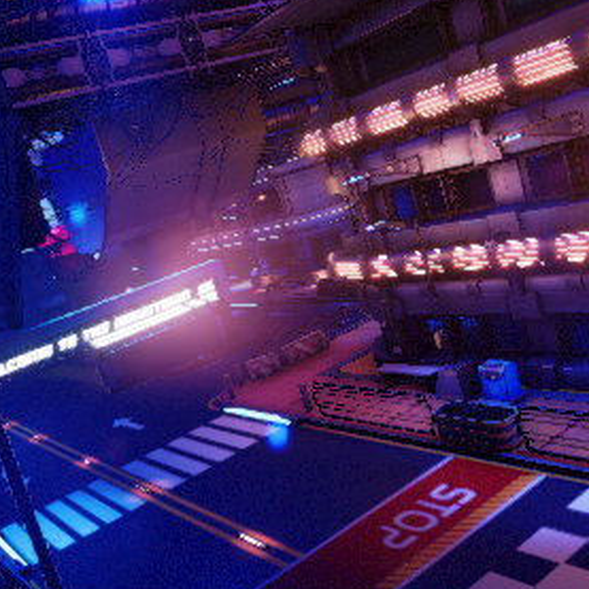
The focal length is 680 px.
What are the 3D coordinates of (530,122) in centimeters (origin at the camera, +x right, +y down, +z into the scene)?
(591, -449, 1956)

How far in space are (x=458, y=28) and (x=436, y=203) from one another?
5380 millimetres

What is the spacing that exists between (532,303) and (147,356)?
42.4 ft

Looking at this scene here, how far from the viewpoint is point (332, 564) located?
51.4 ft

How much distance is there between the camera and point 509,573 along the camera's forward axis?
46.6 feet

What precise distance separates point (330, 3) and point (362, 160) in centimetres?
551

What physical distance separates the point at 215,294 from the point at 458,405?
31.4 ft

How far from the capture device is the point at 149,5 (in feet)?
98.0

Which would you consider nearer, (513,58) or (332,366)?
(513,58)

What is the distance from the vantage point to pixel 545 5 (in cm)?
1915

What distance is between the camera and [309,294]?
153ft

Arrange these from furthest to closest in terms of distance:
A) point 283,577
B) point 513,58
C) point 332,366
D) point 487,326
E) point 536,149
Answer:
point 332,366
point 487,326
point 536,149
point 513,58
point 283,577

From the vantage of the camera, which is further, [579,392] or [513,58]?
[579,392]

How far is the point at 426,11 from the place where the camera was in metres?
21.3

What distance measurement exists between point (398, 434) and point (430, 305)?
5.05 meters

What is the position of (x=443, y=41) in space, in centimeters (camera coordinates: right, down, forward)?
(397, -719, 2081)

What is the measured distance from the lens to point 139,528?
1946 cm

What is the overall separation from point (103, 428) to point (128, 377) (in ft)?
63.1

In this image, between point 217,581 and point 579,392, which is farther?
point 579,392

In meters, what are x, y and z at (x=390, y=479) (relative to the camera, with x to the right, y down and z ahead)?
(2.36, 5.00, 19.02)

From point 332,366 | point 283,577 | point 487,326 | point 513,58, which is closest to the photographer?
point 283,577

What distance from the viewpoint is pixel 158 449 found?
25.5 meters

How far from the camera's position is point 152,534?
744 inches
